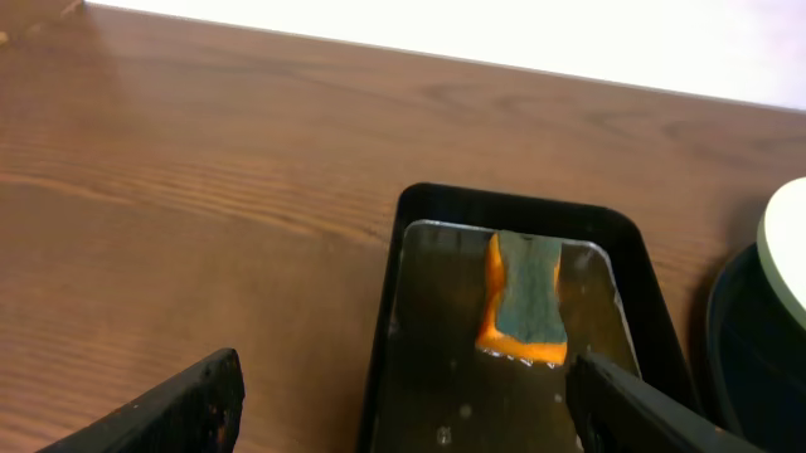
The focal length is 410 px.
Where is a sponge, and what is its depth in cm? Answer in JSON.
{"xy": [522, 332], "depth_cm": 25.9}
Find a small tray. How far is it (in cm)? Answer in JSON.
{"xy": [448, 391], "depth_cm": 25.5}
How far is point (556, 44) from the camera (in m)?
0.524
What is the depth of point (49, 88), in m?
0.439
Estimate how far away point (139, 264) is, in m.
0.301
